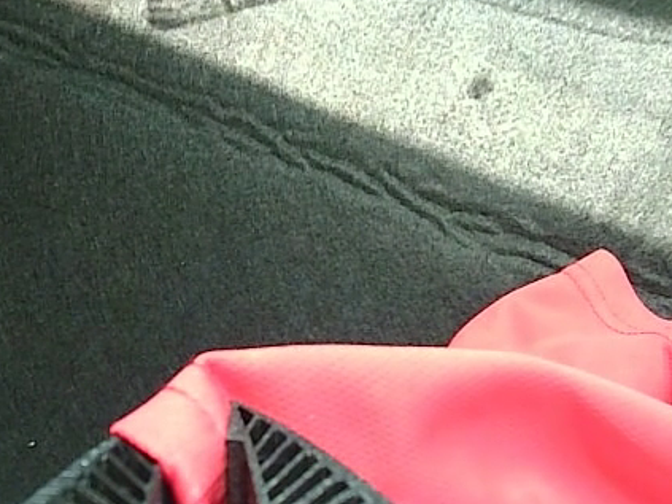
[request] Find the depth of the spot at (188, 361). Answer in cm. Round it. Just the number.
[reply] 29
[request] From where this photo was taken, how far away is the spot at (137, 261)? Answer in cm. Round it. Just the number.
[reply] 31
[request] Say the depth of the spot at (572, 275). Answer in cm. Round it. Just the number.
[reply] 28
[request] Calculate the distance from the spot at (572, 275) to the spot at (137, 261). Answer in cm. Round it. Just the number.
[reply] 18
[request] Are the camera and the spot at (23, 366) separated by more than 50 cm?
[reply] Nope
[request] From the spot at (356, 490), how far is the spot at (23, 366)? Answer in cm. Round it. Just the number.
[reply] 25
